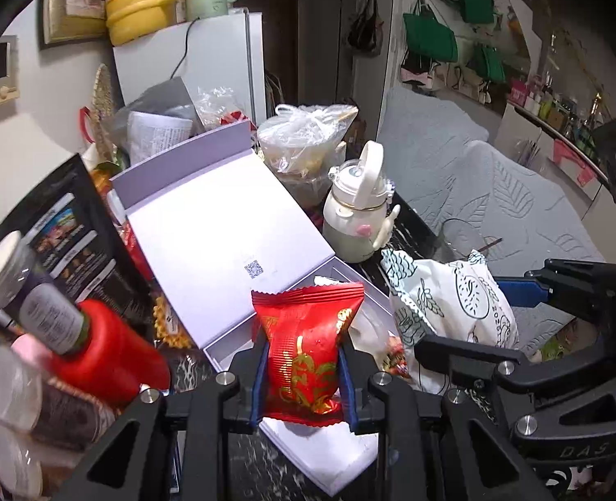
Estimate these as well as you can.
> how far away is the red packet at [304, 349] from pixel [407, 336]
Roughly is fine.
Between pixel [407, 336] and the red packet at [304, 349], the distance is 5 cm.
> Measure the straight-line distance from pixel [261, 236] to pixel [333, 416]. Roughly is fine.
Between pixel [261, 236] and pixel [333, 416], the distance is 27 cm.
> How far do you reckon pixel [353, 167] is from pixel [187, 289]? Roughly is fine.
A string stretched from pixel [353, 167] to pixel [187, 289] would measure 28 cm.
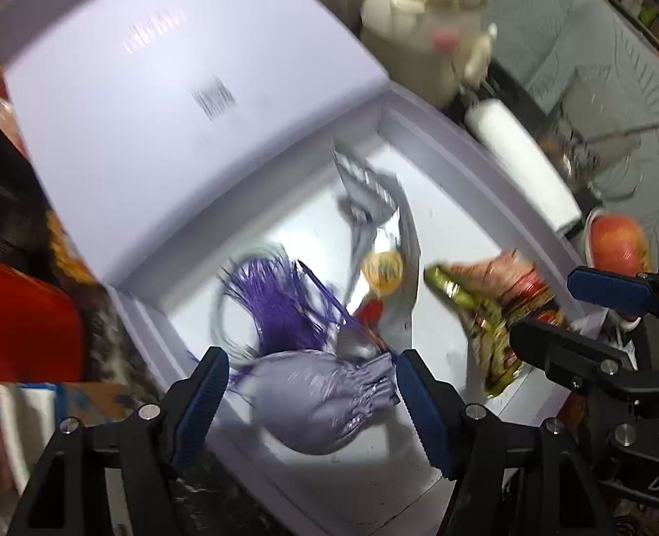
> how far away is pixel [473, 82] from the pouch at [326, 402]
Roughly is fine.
Between the pouch at [326, 402] and pixel [473, 82], the distance is 23 cm.
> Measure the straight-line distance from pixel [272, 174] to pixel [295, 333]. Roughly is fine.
Between pixel [272, 174] and pixel [295, 333], the distance is 9 cm.
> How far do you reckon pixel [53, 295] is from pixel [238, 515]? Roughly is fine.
A string stretched from pixel [53, 295] to pixel [238, 515] would measure 21 cm.
